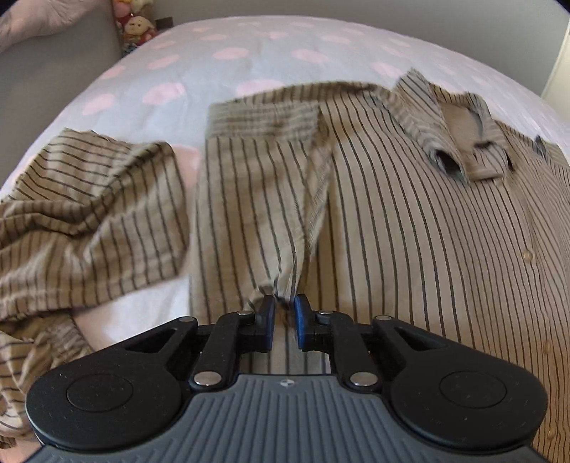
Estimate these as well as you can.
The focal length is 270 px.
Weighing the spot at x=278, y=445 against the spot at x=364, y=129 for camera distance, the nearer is the spot at x=278, y=445.
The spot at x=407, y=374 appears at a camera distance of 6 centimeters.
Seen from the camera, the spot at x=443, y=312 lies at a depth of 17 centimeters.
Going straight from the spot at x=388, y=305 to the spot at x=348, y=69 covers 41 centimeters.
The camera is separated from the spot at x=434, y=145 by 24 centimeters.
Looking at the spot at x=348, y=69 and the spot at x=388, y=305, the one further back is the spot at x=348, y=69.
